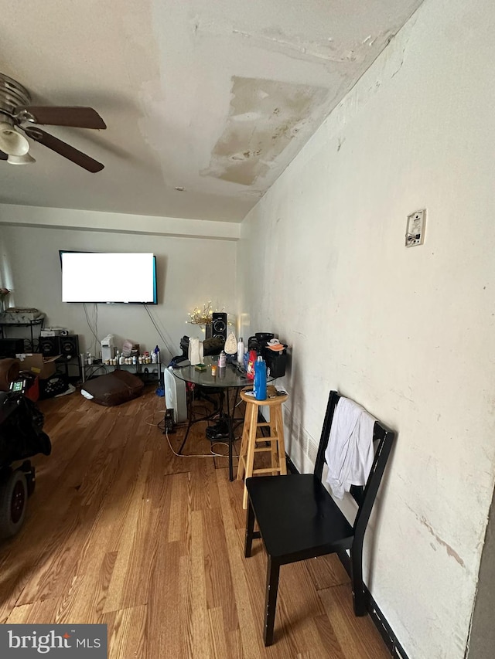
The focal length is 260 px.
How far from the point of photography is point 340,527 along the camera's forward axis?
1.08m

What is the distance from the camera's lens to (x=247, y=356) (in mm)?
2268

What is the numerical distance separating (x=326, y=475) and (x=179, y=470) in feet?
3.77

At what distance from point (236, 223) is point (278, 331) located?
2.25 m

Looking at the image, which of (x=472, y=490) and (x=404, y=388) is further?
(x=404, y=388)

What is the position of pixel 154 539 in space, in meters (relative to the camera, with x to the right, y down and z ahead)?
(-0.52, 1.18, 1.46)

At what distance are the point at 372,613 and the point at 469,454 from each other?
37.9 inches

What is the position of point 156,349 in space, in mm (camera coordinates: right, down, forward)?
(-1373, 304, 3918)

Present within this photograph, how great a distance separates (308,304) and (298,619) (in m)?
1.56

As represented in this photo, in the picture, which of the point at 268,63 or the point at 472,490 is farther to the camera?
the point at 268,63

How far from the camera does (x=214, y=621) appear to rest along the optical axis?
1.10 meters

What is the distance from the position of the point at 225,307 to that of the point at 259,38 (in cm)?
338

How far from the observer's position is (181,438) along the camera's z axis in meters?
2.50

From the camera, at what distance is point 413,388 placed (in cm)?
93

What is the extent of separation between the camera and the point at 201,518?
1.61 m

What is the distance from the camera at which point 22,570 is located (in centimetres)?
129

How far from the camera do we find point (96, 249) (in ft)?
12.5

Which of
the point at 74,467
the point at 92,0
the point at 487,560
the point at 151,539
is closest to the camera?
the point at 487,560

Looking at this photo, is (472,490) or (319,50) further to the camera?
(319,50)

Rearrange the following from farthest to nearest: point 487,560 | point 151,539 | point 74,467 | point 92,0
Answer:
point 74,467
point 151,539
point 92,0
point 487,560

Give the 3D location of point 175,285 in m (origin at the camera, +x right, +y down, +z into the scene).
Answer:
(-1.13, -0.70, 4.10)

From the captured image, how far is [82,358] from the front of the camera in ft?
12.7

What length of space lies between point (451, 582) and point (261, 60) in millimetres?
2059
